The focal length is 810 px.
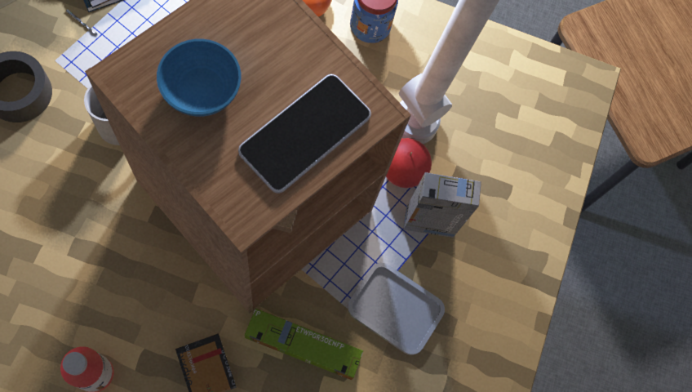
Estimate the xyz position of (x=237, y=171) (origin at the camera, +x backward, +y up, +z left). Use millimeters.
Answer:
(-936, 29, 126)

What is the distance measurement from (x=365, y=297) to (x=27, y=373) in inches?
20.85

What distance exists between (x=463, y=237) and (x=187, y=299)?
1.518 feet

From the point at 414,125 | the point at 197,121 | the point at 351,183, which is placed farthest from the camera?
the point at 414,125

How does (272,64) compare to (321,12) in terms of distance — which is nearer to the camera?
(272,64)

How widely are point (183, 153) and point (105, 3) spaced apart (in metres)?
0.610

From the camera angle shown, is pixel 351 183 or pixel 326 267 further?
pixel 326 267

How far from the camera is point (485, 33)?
147.8 centimetres

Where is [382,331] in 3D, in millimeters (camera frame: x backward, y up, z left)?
(-1289, -215, -58)

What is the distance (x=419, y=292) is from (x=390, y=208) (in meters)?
0.150

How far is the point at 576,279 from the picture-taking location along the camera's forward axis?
231.9cm

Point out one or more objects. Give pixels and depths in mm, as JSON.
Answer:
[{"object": "bottle", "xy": [86, 369], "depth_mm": 1117}, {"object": "tray", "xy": [396, 309], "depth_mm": 1302}, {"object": "bowl", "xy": [198, 77], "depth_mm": 964}, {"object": "box", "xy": [303, 344], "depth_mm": 1239}]

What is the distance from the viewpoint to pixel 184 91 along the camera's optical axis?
0.956m

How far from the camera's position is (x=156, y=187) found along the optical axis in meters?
1.162

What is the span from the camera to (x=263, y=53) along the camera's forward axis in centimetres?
98.6

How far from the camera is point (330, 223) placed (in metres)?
1.331

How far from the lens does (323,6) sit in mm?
1408

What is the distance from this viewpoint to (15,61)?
52.55 inches
